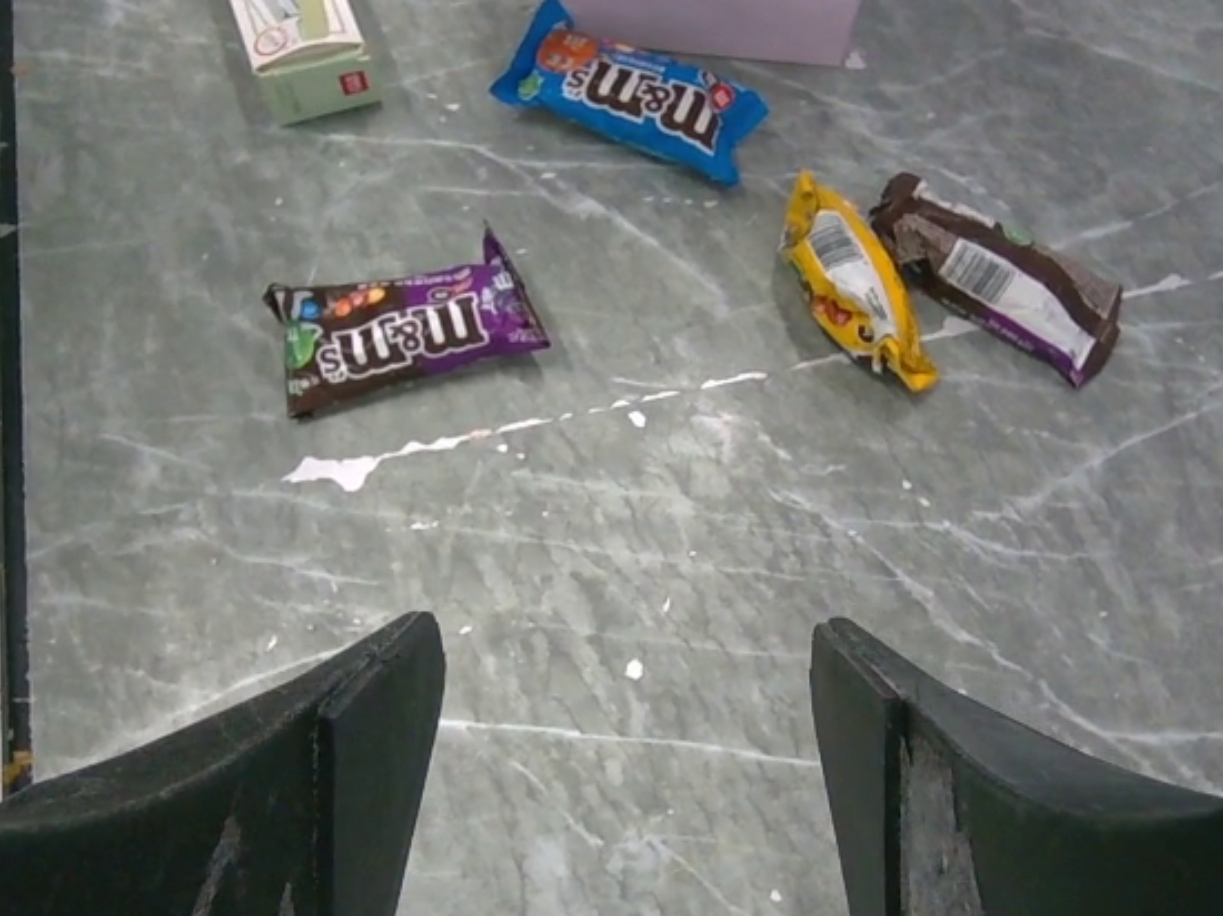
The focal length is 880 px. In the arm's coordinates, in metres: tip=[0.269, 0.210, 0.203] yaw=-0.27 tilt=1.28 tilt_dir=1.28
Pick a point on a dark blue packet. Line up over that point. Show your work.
Dark blue packet: pixel (650, 101)
Going straight down, the gripper lands at: (616, 773)
Gap right in the picture ≈ 0.008 m
Gap up in the picture ≈ 0.313 m
Picture right, in the arm's axes = (cos(yaw), sin(yaw)) = (cos(-0.27), sin(-0.27)) = (0.964, -0.267)
Picture up, in the arm's axes = (-sin(yaw), cos(yaw)) = (0.267, 0.964)
Move = gap right × picture right + gap up × picture up = 0.008 × (0.964, -0.267) + 0.313 × (0.267, 0.964) = (0.091, 0.300) m
Target = tip + move = (0.269, 0.210) + (0.091, 0.300) = (0.360, 0.510) m
Distance to move = √(0.091² + 0.300²) = 0.313 m
Lined up already (within 0.02 m)? 0.313 ≥ 0.02, so no
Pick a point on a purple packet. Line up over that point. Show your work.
Purple packet: pixel (363, 339)
Going straight down, the gripper lands at: (616, 773)
Gap right in the picture ≈ -0.112 m
Gap up in the picture ≈ 0.173 m
Picture right, in the arm's axes = (cos(yaw), sin(yaw)) = (cos(-0.27), sin(-0.27)) = (0.964, -0.267)
Picture up, in the arm's axes = (-sin(yaw), cos(yaw)) = (0.267, 0.964)
Move = gap right × picture right + gap up × picture up = -0.112 × (0.964, -0.267) + 0.173 × (0.267, 0.964) = (-0.062, 0.197) m
Target = tip + move = (0.269, 0.210) + (-0.062, 0.197) = (0.207, 0.407) m
Distance to move = √((-0.062)² + 0.197²) = 0.207 m
Lined up already (within 0.02 m)? 0.207 ≥ 0.02, so no
